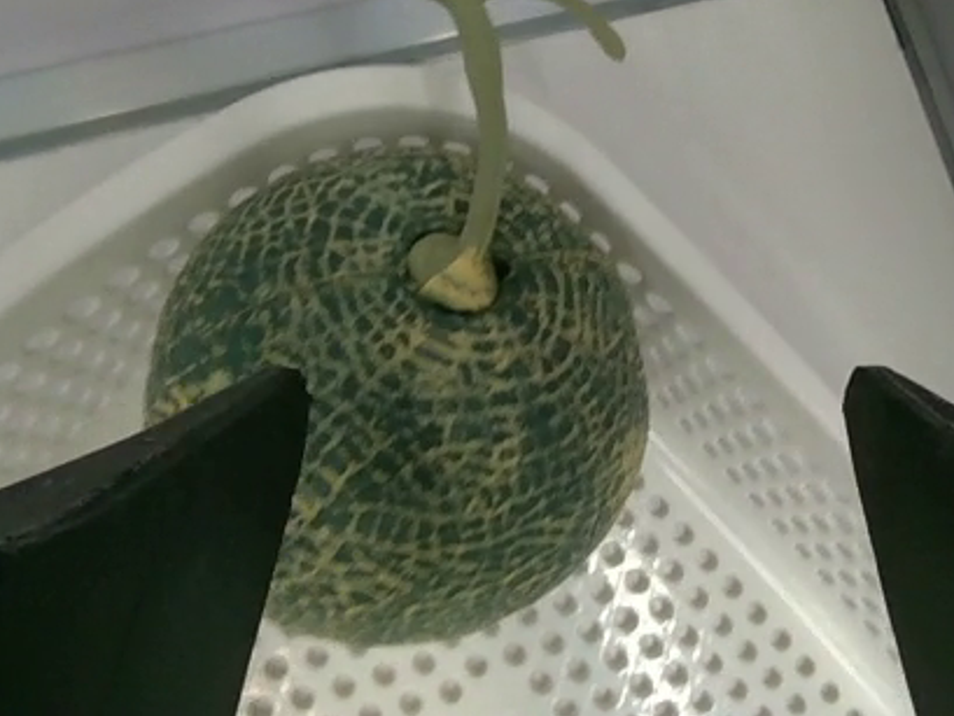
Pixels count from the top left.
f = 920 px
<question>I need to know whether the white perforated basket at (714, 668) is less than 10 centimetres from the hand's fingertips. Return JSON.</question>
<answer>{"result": false}</answer>
